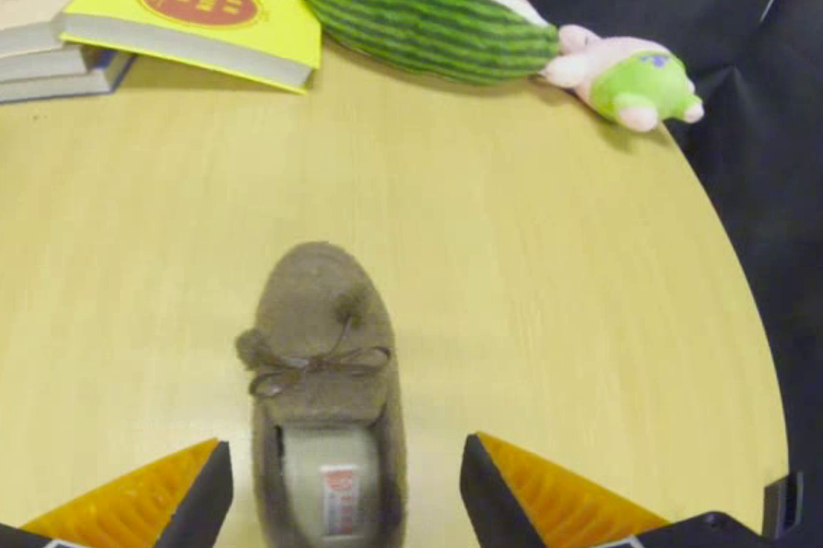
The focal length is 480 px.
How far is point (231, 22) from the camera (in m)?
0.415
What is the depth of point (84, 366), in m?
0.294
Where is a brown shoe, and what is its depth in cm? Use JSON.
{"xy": [326, 415], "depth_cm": 21.0}
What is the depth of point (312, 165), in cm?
40.3
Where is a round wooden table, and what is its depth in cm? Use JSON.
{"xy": [561, 284], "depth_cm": 36.1}
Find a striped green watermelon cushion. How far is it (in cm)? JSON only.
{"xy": [425, 16], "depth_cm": 40.4}
